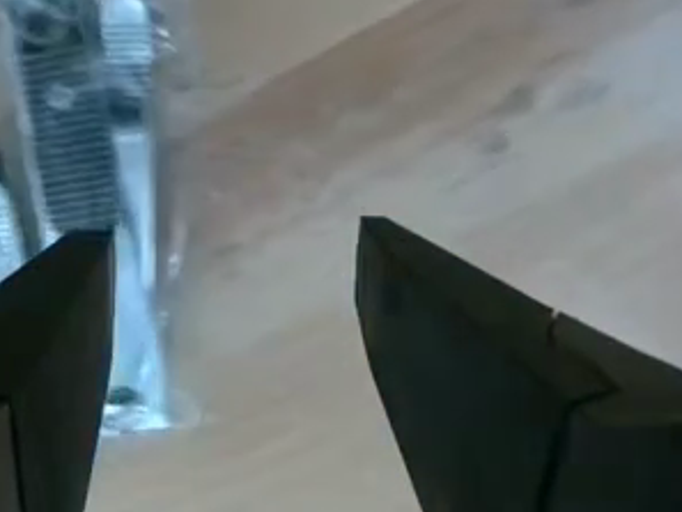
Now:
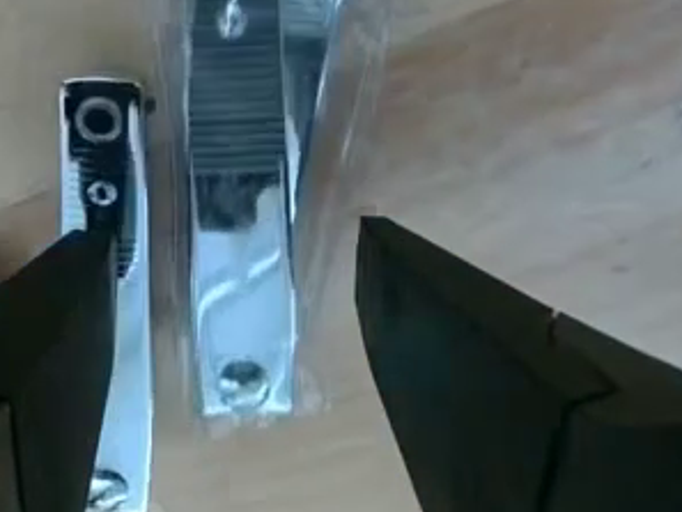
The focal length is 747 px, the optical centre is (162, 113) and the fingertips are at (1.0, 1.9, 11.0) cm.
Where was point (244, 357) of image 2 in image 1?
[122, 383]
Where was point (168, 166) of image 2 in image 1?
[28, 223]
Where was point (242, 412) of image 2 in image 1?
[123, 432]
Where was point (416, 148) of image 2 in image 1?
[262, 189]
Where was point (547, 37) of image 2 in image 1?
[350, 90]
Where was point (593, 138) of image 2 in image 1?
[408, 167]
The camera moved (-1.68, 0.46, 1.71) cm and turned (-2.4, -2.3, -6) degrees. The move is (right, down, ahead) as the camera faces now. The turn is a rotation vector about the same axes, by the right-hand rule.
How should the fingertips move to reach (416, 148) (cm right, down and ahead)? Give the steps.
In image 1: (262, 189)
Lens distortion: small
With the camera's turn undone = (262, 189) rotated by (2.4, 2.3, 6) degrees = (285, 170)
Disparity in x = 285 - 416 = -131 px
Pixels from centre = 285 - 162 = 123 px
Depth = (focal length × move right - pixels from centre × move ahead) / disparity = (747 × (-1.68) - 123 × 1.71) / (-131) = (-1254.96 - 210.33) / (-131) = -1465.29 / (-131) = 11.2 cm
Right of the camera = (x - centre x) × depth / focal length = (416 - 162) × 11.2 / 747 = 3.8 cm
Down from the camera = (y - centre y) × depth / focal length = (148 - 113) × 11.2 / 747 = 0.5 cm
Offset = (right, down, depth) - fingertips = (3.8, 0.5, 11.2) - (1.0, 1.9, 11.0) = (2.8, -1.4, 0.2) cm
Between the fingers? maybe
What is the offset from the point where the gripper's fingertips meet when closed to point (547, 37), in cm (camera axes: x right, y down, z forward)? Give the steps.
In image 1: (350, 90)
Lens distortion: small
With the camera's turn undone = (350, 90) rotated by (2.4, 2.3, 6) degrees = (386, 80)
Disparity in x = 386 - 547 = -161 px
Pixels from centre = 386 - 162 = 224 px
Depth = (focal length × move right - pixels from centre × move ahead) / disparity = (747 × (-1.68) - 224 × 1.71) / (-161) = (-1254.96 - 383.04) / (-161) = -1638 / (-161) = 10.2 cm
Right of the camera = (x - centre x) × depth / focal length = (547 - 162) × 10.2 / 747 = 5.3 cm
Down from the camera = (y - centre y) × depth / focal length = (37 - 113) × 10.2 / 747 = -1.0 cm
Offset = (right, down, depth) - fingertips = (5.3, -1.0, 10.2) - (1.0, 1.9, 11.0) = (4.3, -2.9, -0.8) cm
Between the fingers? no
